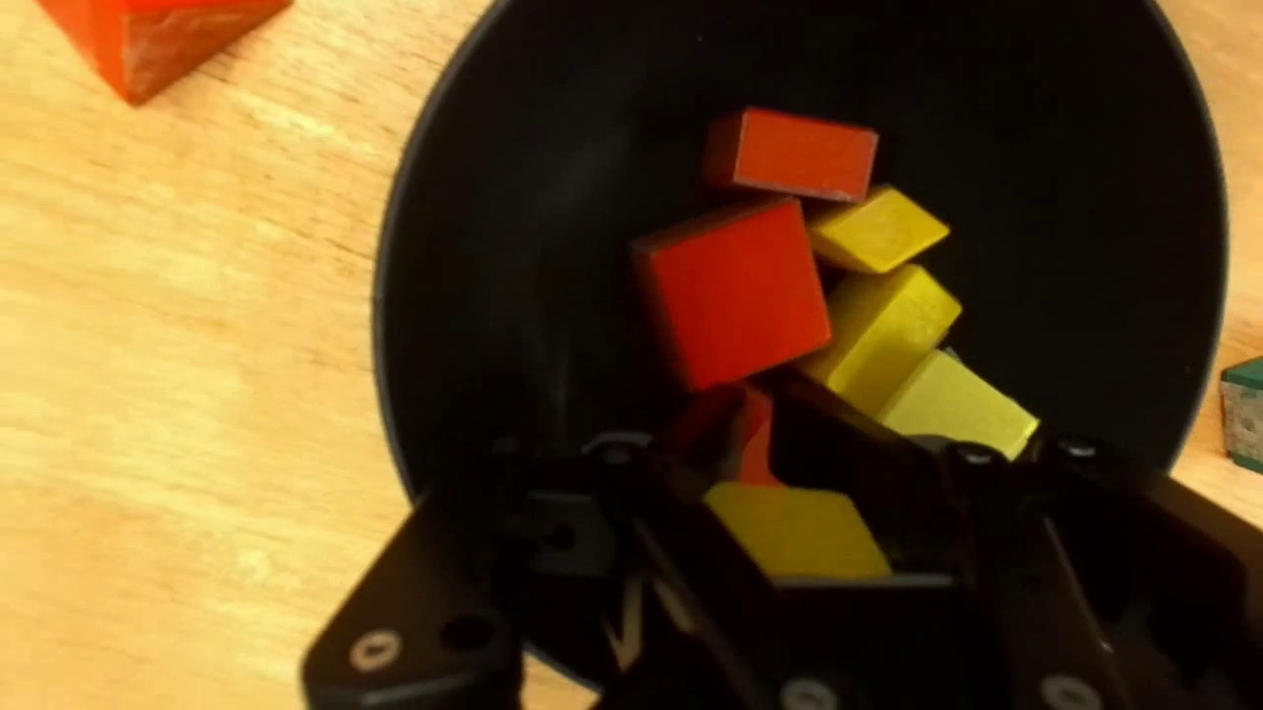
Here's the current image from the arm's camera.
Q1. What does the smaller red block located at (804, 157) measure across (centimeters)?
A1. Maybe 1.7 cm.

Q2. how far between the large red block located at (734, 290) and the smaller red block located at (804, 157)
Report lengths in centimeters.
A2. Close to 3.3 cm.

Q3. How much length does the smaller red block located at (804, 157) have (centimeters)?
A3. around 3.8 cm

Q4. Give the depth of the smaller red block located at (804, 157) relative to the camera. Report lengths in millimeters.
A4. Its depth is about 159 mm.

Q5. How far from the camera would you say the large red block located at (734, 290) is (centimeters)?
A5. It's about 16.0 cm away.

